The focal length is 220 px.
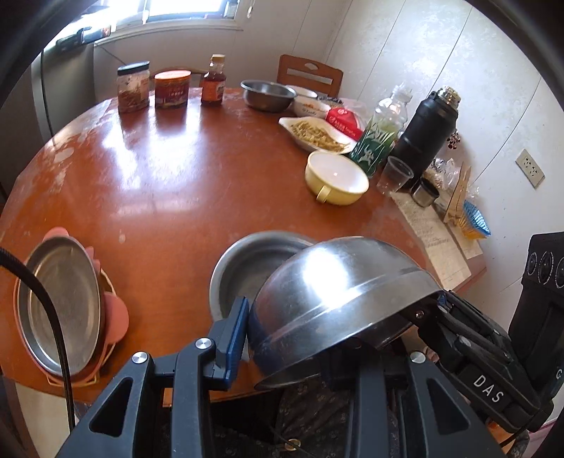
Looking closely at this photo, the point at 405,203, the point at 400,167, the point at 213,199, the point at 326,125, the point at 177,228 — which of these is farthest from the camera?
the point at 326,125

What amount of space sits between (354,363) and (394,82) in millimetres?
1192

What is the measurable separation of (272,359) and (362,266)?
51mm

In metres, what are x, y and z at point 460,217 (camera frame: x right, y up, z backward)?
(0.528, 0.085, -0.465)

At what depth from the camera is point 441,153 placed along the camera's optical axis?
56.2cm

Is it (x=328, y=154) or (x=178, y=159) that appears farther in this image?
(x=328, y=154)

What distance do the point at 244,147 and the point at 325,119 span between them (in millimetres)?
271

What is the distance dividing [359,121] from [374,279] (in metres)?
0.528

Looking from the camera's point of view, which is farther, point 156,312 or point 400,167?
point 400,167

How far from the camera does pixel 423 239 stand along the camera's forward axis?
388mm

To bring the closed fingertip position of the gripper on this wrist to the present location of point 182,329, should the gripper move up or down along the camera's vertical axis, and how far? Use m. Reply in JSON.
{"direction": "down", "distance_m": 0.050}

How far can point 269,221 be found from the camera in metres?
0.300

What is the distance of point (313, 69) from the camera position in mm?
975

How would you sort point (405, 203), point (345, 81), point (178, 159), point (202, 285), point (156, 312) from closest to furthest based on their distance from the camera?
point (156, 312) < point (202, 285) < point (178, 159) < point (405, 203) < point (345, 81)

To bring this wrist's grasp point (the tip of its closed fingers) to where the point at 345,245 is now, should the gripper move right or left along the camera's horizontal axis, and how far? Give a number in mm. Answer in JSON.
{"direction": "right", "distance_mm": 30}

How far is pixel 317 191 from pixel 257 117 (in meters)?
0.324

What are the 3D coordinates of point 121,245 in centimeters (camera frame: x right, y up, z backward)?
(-19.8, 0.1, -21.8)

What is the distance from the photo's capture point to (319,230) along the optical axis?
31.6 centimetres

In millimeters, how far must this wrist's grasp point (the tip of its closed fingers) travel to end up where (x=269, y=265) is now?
111

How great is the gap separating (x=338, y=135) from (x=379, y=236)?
304 millimetres

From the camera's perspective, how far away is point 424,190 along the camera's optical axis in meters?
0.424

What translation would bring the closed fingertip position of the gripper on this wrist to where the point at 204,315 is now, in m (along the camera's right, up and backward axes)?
(-0.078, -0.037, -0.077)

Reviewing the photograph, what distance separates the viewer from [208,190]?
0.304 meters

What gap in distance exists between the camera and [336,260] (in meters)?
0.086

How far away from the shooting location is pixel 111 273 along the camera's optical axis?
19.6 centimetres

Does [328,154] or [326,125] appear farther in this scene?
[326,125]

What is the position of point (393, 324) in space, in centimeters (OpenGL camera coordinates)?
(8.4, -5.8, -13.6)
